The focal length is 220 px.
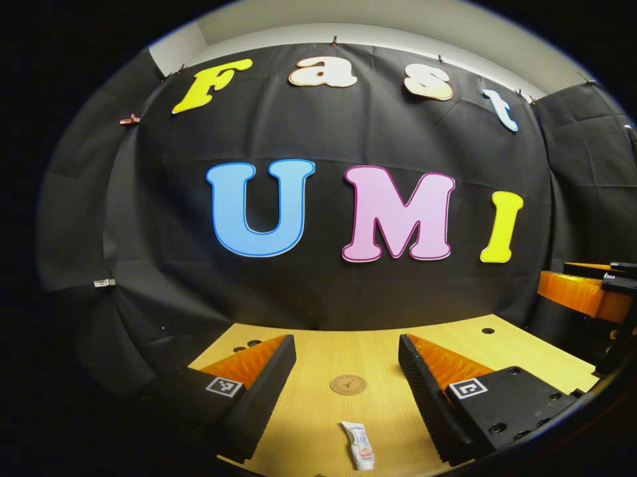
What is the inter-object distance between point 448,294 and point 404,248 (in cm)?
27.2

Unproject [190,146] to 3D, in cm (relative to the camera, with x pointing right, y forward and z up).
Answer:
(-47.5, 59.6, 37.2)

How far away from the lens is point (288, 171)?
0.582 meters

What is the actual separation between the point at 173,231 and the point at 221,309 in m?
0.349

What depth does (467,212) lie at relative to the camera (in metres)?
0.576

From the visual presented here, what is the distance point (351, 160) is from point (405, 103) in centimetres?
33.1

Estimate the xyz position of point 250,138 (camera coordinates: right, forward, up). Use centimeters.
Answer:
(-22.5, 58.3, 35.5)

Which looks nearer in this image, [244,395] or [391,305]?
[244,395]

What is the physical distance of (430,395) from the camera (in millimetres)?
60

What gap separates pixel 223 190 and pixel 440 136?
0.727m

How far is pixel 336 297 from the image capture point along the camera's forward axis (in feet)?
2.132

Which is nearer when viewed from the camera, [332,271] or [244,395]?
[244,395]

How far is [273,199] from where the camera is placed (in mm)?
592

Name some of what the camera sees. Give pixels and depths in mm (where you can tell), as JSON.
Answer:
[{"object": "round brown coaster", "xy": [348, 384], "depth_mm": 405}, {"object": "wooden desktop", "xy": [316, 411]}, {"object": "small white toothpaste tube", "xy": [357, 444]}]

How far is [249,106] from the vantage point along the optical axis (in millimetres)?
578

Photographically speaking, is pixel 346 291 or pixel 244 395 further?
pixel 346 291

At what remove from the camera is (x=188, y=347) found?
0.591 meters

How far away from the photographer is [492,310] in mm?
613
